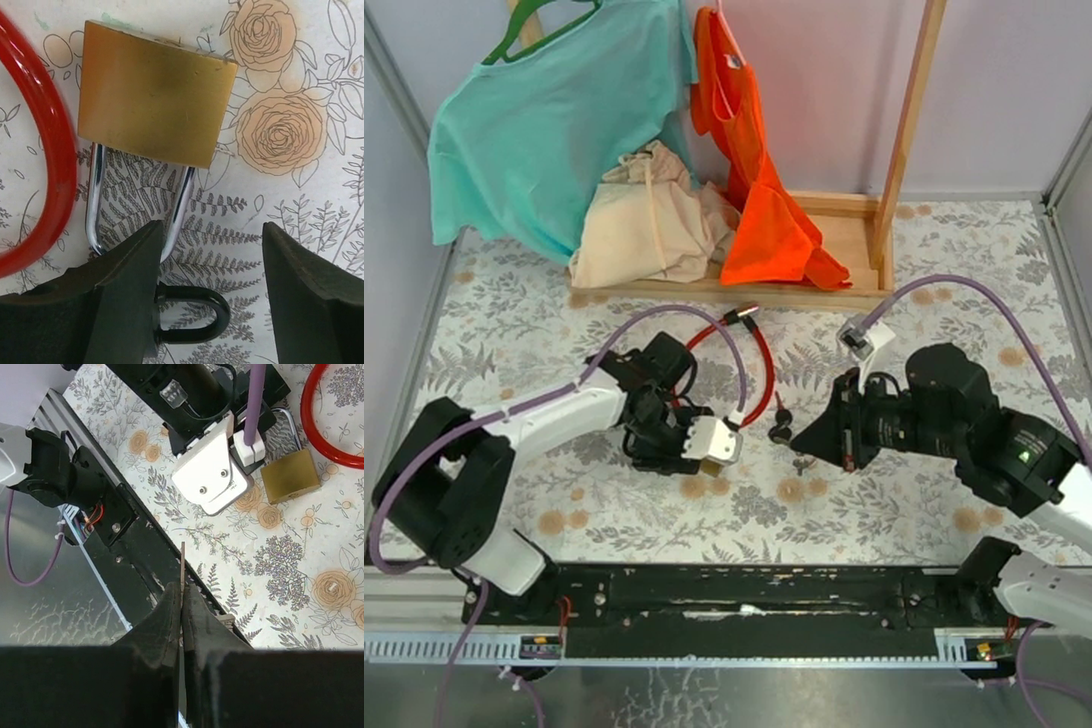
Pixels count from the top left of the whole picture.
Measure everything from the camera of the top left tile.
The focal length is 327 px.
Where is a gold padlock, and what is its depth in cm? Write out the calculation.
Location: (156, 102)
Endpoints: (77, 132), (209, 165)
Size in pixels = sqrt((209 - 77)^2 + (165 - 132)^2) = 136 px
True size: about 5.5 cm
Depth = focal length * true size / size in pixels = 327 * 5.5 / 136 = 13.2 cm
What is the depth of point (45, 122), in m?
0.14
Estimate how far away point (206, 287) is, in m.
0.19
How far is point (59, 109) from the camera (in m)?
0.14
